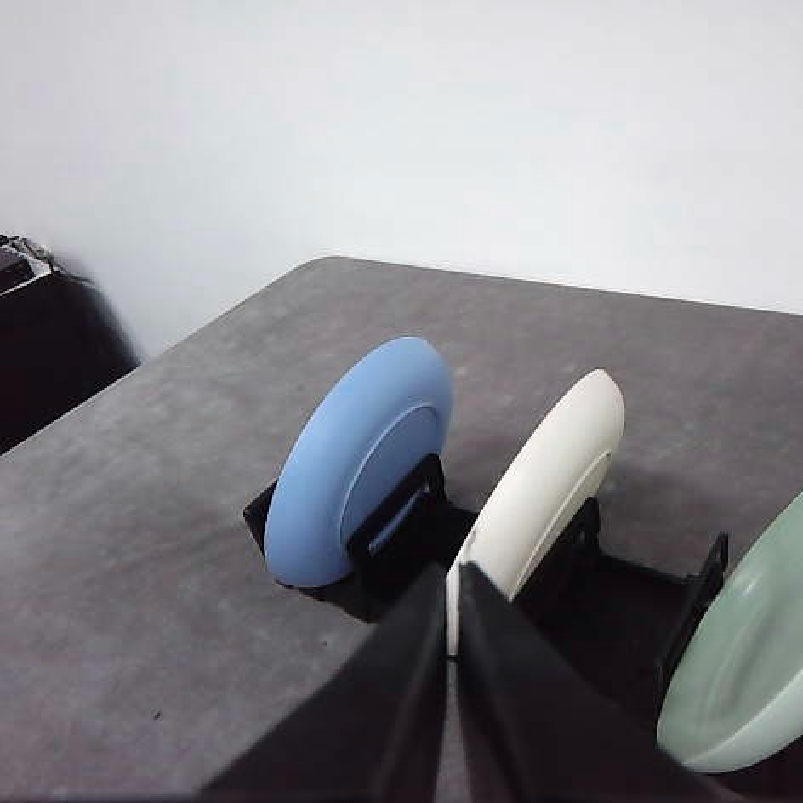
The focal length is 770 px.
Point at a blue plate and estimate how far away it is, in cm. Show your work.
Location: (380, 421)
Edges: (272, 573), (434, 352)
Apparent span = sqrt((434 - 272)^2 + (573 - 352)^2) = 274 px
Physical span ≈ 18.4 cm
Depth = focal length * physical span / apparent span = 770 * 18.4 / 274 = 51.7 cm
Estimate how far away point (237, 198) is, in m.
1.208
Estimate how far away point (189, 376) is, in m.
0.936
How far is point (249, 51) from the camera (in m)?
1.006
